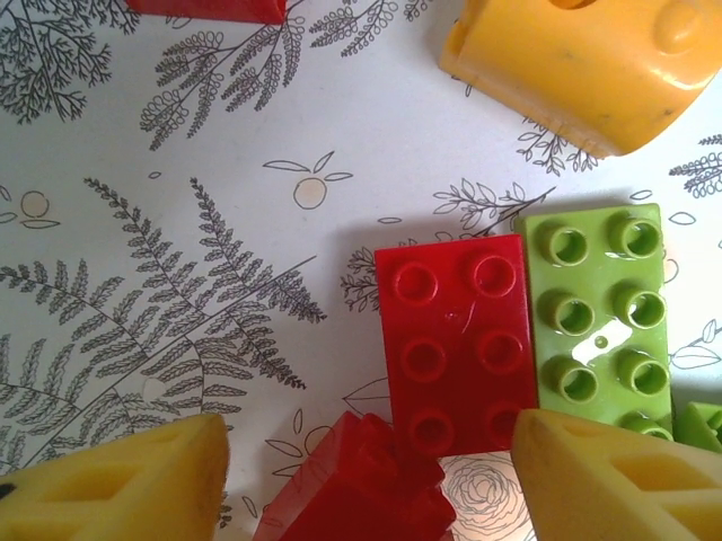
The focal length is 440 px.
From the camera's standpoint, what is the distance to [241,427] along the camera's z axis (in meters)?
0.12

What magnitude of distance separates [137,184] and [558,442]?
114 mm

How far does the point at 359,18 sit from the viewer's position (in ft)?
0.36

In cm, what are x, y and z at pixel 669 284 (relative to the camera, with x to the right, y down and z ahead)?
(7.8, 0.3, 11.1)

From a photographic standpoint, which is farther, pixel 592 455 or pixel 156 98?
pixel 156 98

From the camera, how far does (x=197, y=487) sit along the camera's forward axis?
0.267ft

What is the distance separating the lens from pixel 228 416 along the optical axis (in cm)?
11.8

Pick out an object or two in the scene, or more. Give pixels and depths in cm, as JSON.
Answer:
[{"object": "tilted red brick", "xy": [355, 485], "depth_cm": 8.6}, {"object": "flat red brick", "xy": [457, 338], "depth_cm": 9.6}, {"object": "lime green brick", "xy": [598, 316], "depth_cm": 10.2}]

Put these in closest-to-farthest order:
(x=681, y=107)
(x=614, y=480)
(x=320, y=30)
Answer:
(x=614, y=480)
(x=681, y=107)
(x=320, y=30)

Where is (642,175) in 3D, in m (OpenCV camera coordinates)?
(0.070, -0.024, 0.110)

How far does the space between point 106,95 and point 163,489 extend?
3.85 inches

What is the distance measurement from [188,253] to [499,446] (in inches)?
3.54

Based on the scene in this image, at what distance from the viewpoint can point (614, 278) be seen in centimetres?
10.2

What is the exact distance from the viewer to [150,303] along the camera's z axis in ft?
0.38

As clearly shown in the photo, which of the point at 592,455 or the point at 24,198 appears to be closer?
the point at 592,455

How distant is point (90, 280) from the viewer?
0.382 ft

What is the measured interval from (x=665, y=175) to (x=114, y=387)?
15.4cm

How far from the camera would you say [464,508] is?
118 millimetres
